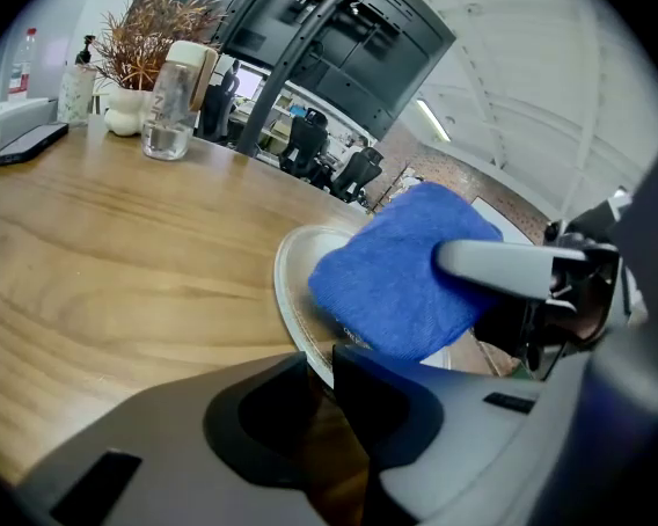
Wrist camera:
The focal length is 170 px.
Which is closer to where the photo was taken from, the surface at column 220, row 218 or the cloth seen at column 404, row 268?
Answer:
cloth seen at column 404, row 268
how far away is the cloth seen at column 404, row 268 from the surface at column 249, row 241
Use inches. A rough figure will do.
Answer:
5
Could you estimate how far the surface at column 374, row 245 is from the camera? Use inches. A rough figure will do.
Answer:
5
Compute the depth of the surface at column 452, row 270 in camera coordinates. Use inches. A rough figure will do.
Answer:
4
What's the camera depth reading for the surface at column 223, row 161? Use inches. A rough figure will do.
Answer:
10
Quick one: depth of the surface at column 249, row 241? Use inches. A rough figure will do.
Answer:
6
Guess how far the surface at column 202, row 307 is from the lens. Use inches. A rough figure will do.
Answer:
4
